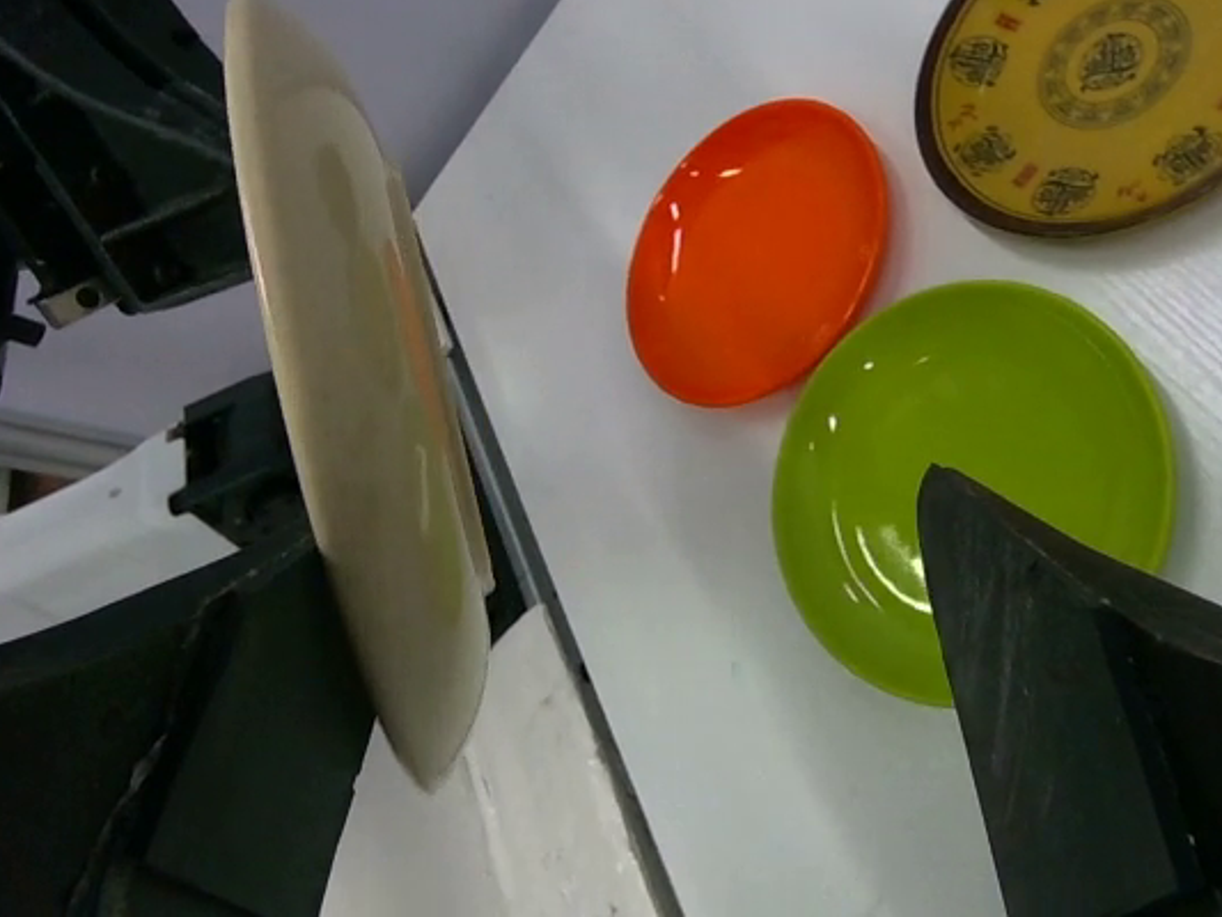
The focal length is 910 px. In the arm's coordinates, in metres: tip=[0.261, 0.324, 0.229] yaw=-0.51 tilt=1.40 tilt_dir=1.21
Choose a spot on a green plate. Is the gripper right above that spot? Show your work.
Green plate: at (987, 379)
Going straight down, the gripper lands at: (667, 490)
Gap right in the image ~ -0.016 m (measured parallel to the ground, though from here the point appears right of the landing spot)
Gap up in the image ~ 0.096 m
Image right, in the arm's axes = (cos(yaw), sin(yaw)) = (cos(-0.51), sin(-0.51)) = (0.873, -0.488)
Image up, in the arm's axes = (-sin(yaw), cos(yaw)) = (0.488, 0.873)
Move = gap right * image right + gap up * image up = -0.016 * (0.873, -0.488) + 0.096 * (0.488, 0.873) = (0.033, 0.092) m
New position = tip + move = (0.261, 0.324) + (0.033, 0.092) = (0.294, 0.416) m
Distance to move = sqrt(0.033**2 + 0.092**2) = 0.098 m
Lined up (within 0.02 m)? 0.098 >= 0.02, so no
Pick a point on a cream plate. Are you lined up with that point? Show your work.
Cream plate: at (324, 207)
Going straight down, the gripper lands at: (667, 490)
Gap right in the image ~ 0.002 m
Gap up in the image ~ 0.018 m
Image right, in the arm's axes = (cos(yaw), sin(yaw)) = (cos(-0.51), sin(-0.51)) = (0.873, -0.488)
Image up, in the arm's axes = (-sin(yaw), cos(yaw)) = (0.488, 0.873)
Move = gap right * image right + gap up * image up = 0.002 * (0.873, -0.488) + 0.018 * (0.488, 0.873) = (0.011, 0.015) m
New position = tip + move = (0.261, 0.324) + (0.011, 0.015) = (0.272, 0.339) m
Distance to move = sqrt(0.011**2 + 0.015**2) = 0.019 m
Lined up (within 0.02 m)? 0.019 < 0.02, so yes
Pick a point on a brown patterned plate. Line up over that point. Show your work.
Brown patterned plate: at (1136, 44)
Going straight down, the gripper lands at: (667, 490)
Gap right in the image ~ 0.064 m
Gap up in the image ~ 0.204 m
Image right, in the arm's axes = (cos(yaw), sin(yaw)) = (cos(-0.51), sin(-0.51)) = (0.873, -0.488)
Image up, in the arm's axes = (-sin(yaw), cos(yaw)) = (0.488, 0.873)
Move = gap right * image right + gap up * image up = 0.064 * (0.873, -0.488) + 0.204 * (0.488, 0.873) = (0.155, 0.147) m
New position = tip + move = (0.261, 0.324) + (0.155, 0.147) = (0.416, 0.471) m
Distance to move = sqrt(0.155**2 + 0.147**2) = 0.214 m
Lined up already (within 0.02 m)? 0.214 >= 0.02, so no
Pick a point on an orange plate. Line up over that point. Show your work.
Orange plate: at (757, 253)
Going straight down, the gripper lands at: (667, 490)
Gap right in the image ~ -0.113 m (measured parallel to the ground, though from here the point appears right of the landing spot)
Gap up in the image ~ 0.194 m
Image right, in the arm's axes = (cos(yaw), sin(yaw)) = (cos(-0.51), sin(-0.51)) = (0.873, -0.488)
Image up, in the arm's axes = (-sin(yaw), cos(yaw)) = (0.488, 0.873)
Move = gap right * image right + gap up * image up = -0.113 * (0.873, -0.488) + 0.194 * (0.488, 0.873) = (-0.004, 0.225) m
New position = tip + move = (0.261, 0.324) + (-0.004, 0.225) = (0.257, 0.549) m
Distance to move = sqrt((-0.004)**2 + 0.225**2) = 0.225 m
Lined up already (within 0.02 m)? 0.225 >= 0.02, so no
